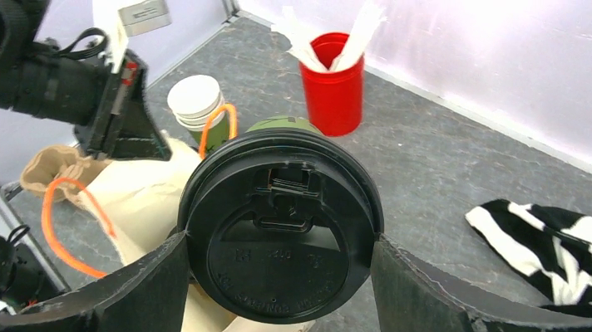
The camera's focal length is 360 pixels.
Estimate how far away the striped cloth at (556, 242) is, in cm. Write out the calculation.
Actual size ≈ 12.3 cm
Opposite edges: (545, 295), (564, 209)
Size in pixels = √((564 - 545)² + (295 - 209)²) = 88 px
Distance from the camera = focal length × actual size / size in pixels = 360 × 12.3 / 88 = 50.3 cm
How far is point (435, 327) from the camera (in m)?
0.084
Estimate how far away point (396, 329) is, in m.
0.114
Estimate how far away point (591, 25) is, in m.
0.466
